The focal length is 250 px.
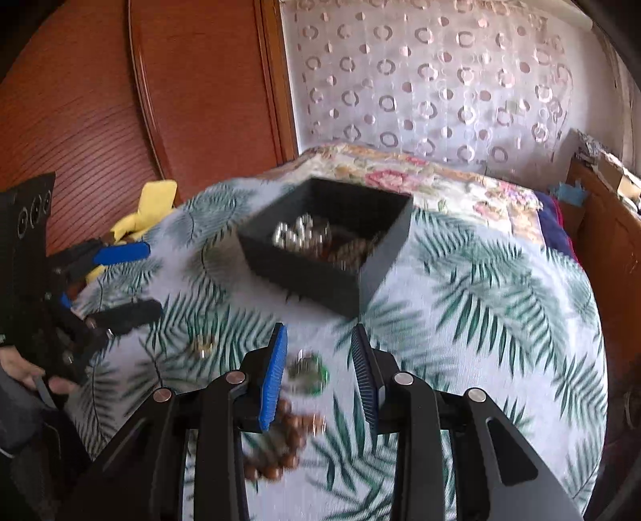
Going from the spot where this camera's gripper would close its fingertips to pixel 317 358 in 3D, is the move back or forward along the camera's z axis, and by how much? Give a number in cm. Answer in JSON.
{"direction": "forward", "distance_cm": 4.9}

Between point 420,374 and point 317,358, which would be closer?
point 420,374

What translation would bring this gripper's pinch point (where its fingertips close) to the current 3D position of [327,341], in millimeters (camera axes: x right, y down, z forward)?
(5, 19, 59)

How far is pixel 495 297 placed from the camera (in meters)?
0.194

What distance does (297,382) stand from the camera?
165 mm

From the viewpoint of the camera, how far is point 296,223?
271 mm

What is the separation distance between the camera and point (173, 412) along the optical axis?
0.189 ft

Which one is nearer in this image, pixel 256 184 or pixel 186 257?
pixel 186 257

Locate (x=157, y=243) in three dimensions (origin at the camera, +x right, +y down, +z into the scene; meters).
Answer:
(-0.258, -0.044, 0.331)

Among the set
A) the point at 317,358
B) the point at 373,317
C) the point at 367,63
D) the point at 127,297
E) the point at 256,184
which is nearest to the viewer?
the point at 317,358

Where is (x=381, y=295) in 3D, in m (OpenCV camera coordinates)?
(0.055, 0.022, 0.215)

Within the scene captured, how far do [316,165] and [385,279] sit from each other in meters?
1.063

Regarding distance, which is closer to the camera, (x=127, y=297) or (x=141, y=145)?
(x=127, y=297)

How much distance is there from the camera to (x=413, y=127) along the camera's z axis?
1.629 metres

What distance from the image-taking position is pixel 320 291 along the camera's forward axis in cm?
19.9

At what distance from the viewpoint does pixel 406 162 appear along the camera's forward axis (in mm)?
1182

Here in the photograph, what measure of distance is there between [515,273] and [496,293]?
0.050 m

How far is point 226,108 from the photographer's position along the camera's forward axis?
0.888 m

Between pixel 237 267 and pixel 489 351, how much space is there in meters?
0.262

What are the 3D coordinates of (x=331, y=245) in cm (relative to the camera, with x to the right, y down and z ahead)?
(1.3, -2.6, 26.2)

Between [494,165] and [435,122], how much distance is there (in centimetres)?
58.8

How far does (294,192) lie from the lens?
26.6cm

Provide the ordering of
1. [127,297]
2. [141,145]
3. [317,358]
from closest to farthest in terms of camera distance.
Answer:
[317,358] < [127,297] < [141,145]

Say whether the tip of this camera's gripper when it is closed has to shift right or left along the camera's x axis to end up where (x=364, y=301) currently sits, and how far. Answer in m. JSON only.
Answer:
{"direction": "right", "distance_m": 0.034}

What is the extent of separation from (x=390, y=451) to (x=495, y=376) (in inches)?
3.90

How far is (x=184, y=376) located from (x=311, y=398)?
0.110 metres

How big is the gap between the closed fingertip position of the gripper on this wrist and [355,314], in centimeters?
6.9
